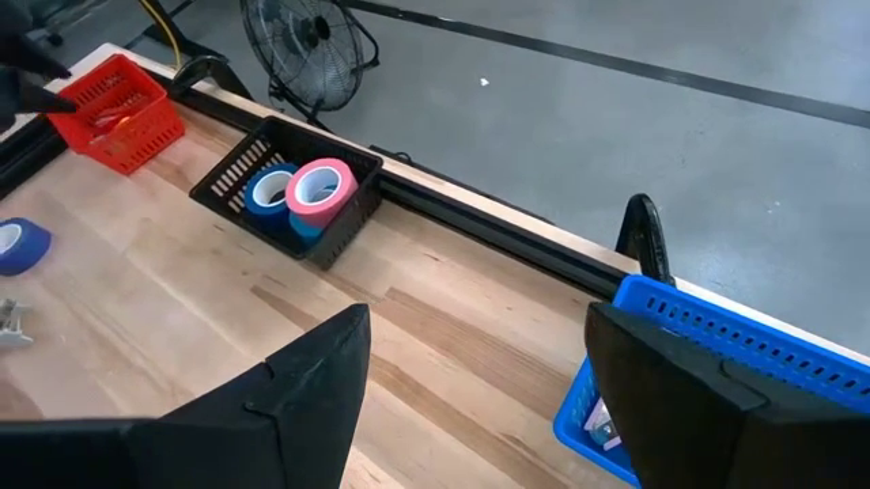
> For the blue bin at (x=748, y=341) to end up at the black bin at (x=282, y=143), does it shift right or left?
left
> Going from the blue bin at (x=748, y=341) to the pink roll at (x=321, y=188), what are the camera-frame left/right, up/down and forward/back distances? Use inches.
left by 11.5 inches; up by 4.3 inches; forward by 5.4 inches
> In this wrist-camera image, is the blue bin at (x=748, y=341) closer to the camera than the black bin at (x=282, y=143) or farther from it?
closer
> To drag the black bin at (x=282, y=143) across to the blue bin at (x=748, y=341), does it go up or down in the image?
down
